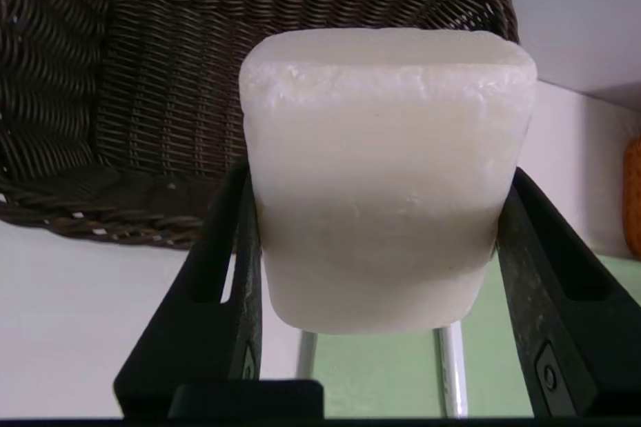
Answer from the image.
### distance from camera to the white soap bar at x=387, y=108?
Around 95 mm.

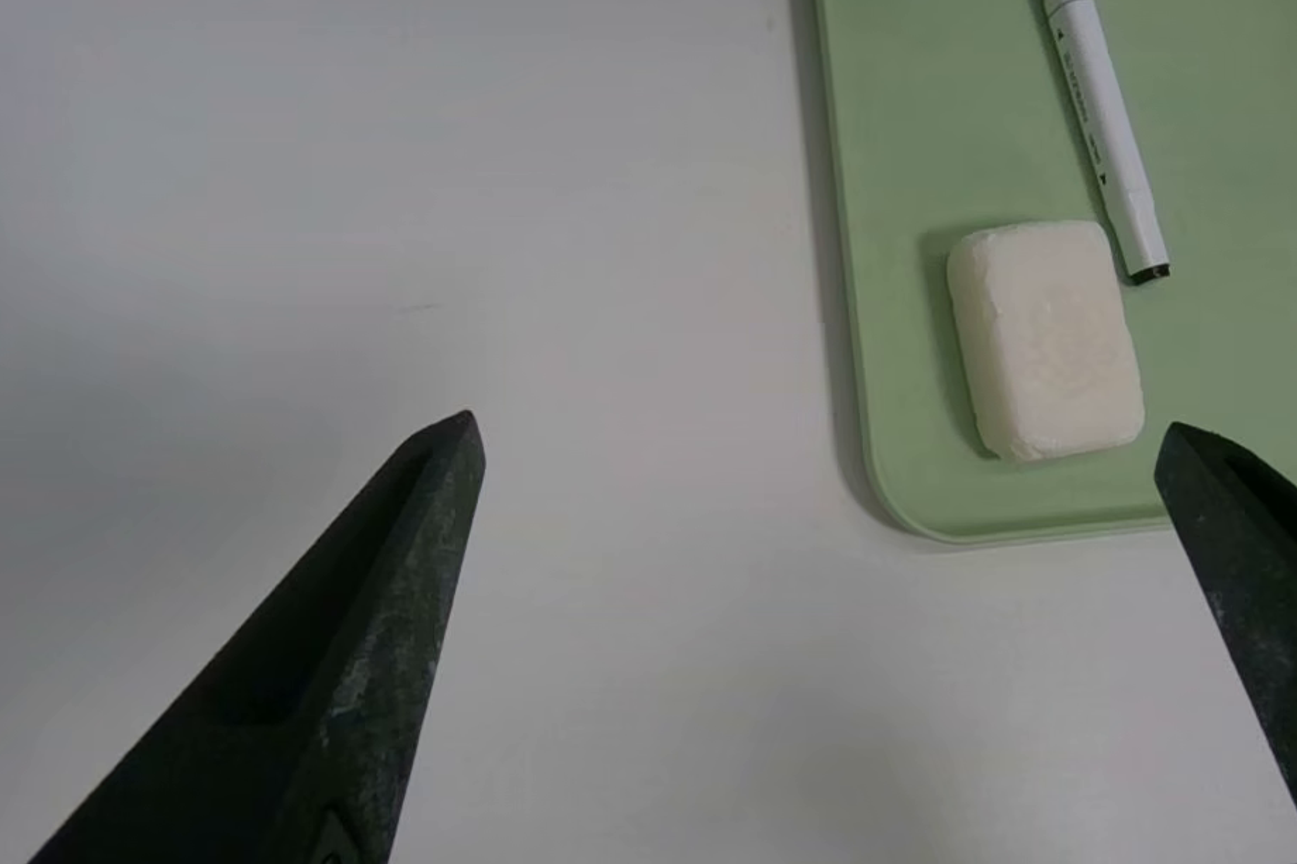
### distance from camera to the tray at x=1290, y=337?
Around 389 mm.

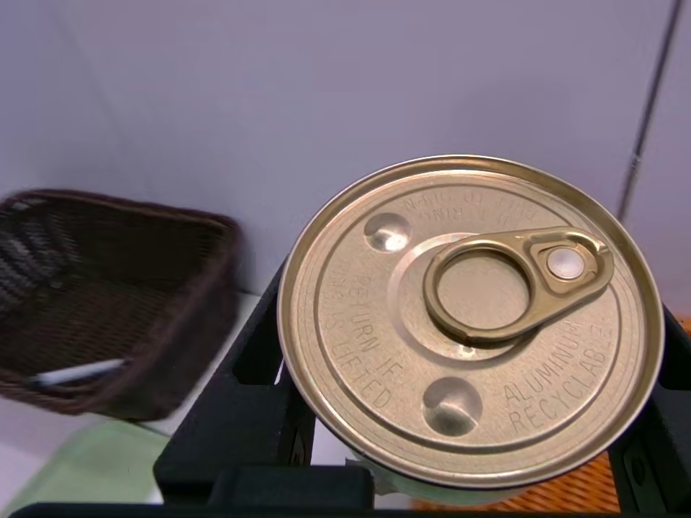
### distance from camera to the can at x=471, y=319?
Around 79 mm.

